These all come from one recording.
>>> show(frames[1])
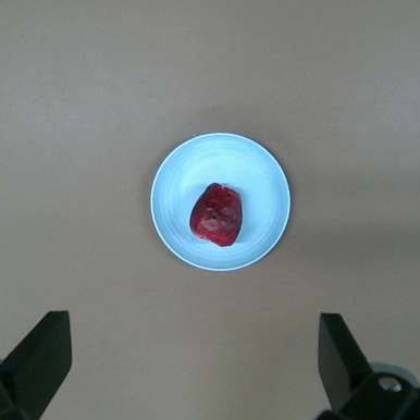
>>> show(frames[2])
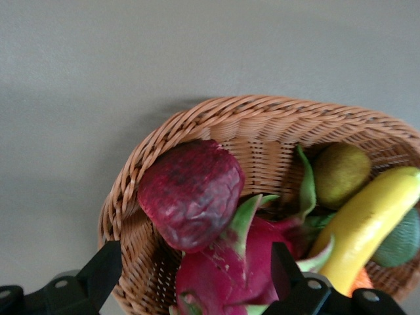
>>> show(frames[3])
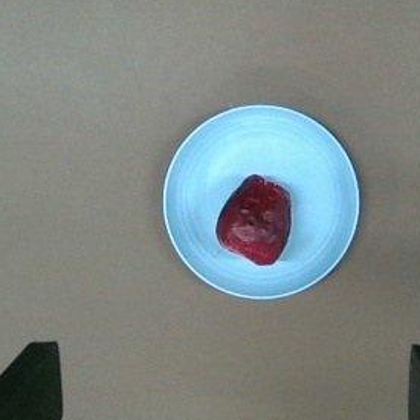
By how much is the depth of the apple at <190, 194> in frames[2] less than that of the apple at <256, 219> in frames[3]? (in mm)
376
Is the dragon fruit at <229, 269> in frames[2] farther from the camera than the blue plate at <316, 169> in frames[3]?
no
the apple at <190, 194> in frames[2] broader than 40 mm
yes
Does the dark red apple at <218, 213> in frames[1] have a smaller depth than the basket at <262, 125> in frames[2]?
no
